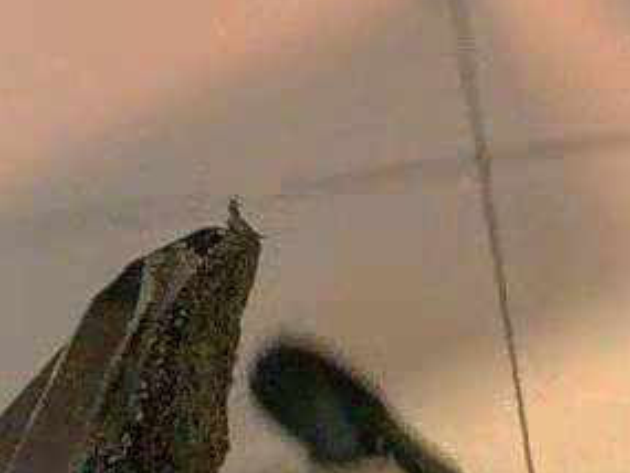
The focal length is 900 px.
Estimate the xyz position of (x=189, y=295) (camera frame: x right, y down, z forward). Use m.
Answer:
(-0.013, 0.006, 0.097)

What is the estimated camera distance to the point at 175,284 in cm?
9.8

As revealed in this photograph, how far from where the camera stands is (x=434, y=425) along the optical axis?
67.5 cm

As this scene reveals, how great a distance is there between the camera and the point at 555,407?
0.664m

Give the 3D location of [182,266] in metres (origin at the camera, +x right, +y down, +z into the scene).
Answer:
(-0.014, 0.003, 0.102)

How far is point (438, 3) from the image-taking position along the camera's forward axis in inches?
27.22

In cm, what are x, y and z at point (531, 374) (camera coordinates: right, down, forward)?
(16.1, 10.2, 66.7)

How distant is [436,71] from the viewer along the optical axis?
2.255ft

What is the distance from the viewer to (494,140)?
67.6cm

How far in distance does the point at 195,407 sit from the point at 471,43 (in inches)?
24.69

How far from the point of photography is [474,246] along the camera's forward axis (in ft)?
2.216

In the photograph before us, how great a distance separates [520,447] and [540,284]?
0.394ft

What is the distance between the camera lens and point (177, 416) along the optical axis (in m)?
0.090

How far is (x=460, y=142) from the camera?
680mm

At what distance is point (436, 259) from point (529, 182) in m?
0.092
